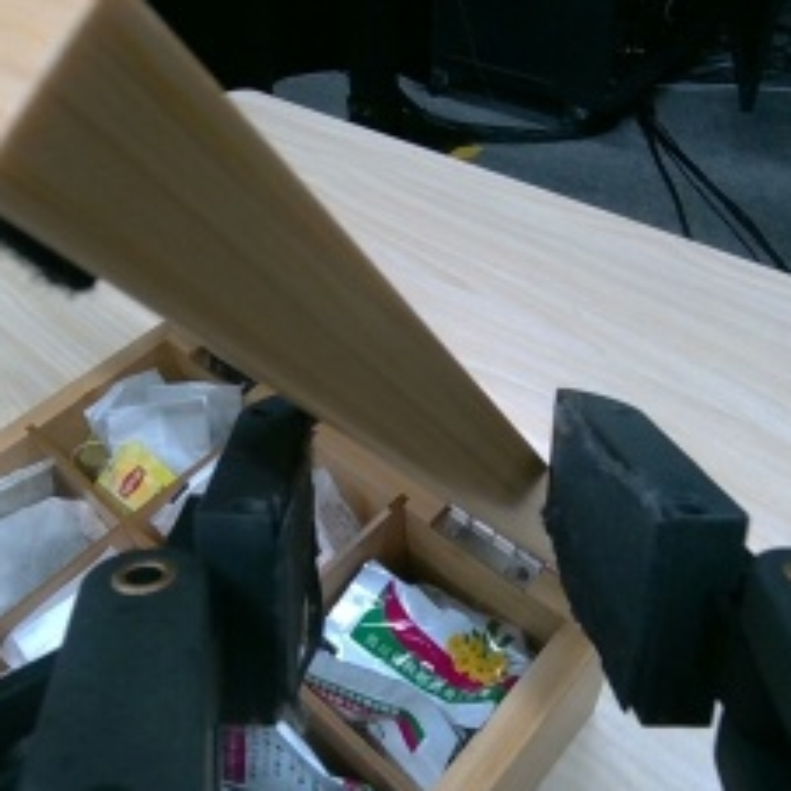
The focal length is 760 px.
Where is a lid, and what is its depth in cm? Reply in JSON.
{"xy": [204, 173], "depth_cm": 4.9}
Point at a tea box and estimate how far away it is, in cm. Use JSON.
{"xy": [502, 750], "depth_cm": 20.4}
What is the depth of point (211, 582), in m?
0.072
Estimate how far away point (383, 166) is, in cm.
56.3
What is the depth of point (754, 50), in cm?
151.2
